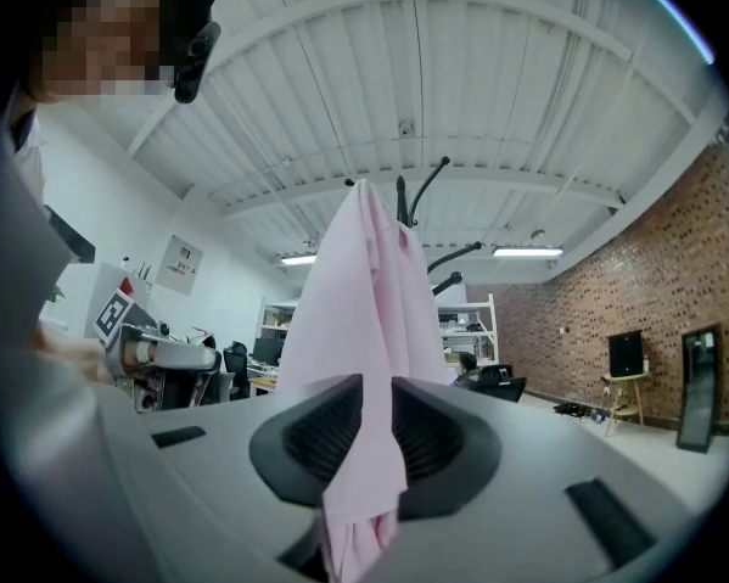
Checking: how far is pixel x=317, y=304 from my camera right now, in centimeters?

18.4 centimeters

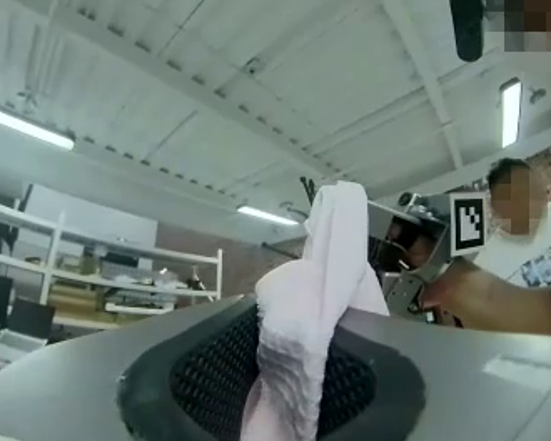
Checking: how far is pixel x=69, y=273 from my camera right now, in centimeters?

193.9 centimeters

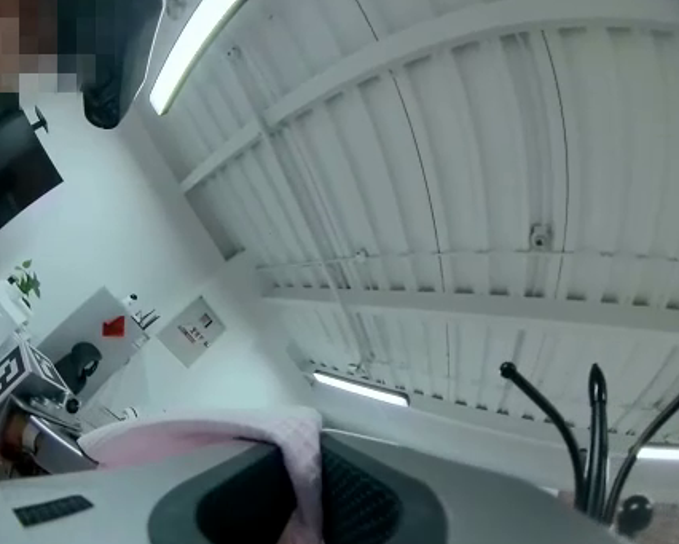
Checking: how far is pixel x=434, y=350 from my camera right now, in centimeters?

206.9 centimeters

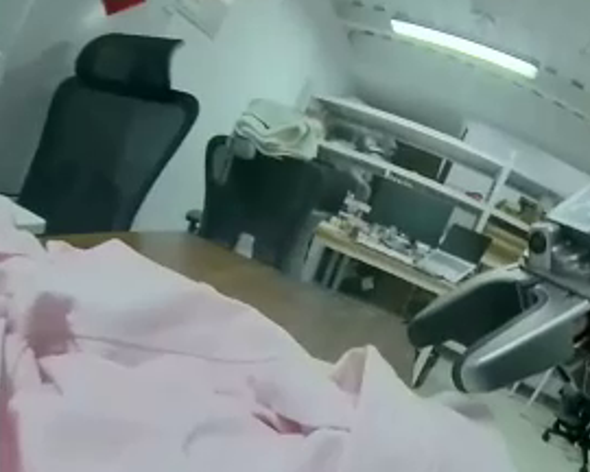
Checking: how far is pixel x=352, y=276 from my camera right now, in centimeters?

328.6 centimeters

